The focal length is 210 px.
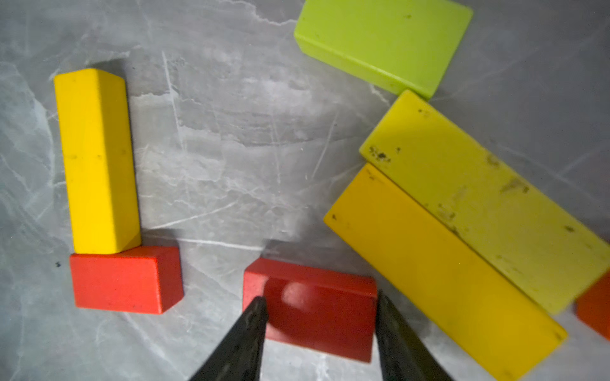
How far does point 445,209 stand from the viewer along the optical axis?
8.1 cm

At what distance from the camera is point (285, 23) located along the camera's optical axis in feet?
0.331

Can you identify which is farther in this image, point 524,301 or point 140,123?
point 140,123

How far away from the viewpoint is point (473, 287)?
81mm

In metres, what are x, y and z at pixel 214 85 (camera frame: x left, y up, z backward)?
(0.050, 0.049, -0.110)

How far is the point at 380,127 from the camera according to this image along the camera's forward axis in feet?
0.276

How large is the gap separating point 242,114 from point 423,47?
8.2 centimetres

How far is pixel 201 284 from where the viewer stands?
4.73 inches

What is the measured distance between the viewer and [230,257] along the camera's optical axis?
115 mm

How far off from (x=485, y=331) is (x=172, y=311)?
15.5cm

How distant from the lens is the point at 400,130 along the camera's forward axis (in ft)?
0.271

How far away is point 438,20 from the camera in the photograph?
7.7 cm

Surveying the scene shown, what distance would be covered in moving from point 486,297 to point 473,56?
0.291ft

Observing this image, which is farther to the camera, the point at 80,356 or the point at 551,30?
the point at 80,356

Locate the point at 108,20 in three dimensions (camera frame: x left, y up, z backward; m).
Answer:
(0.115, 0.087, -0.121)

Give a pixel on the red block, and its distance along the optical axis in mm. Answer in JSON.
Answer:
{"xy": [314, 319], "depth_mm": 91}

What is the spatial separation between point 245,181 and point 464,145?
96 mm
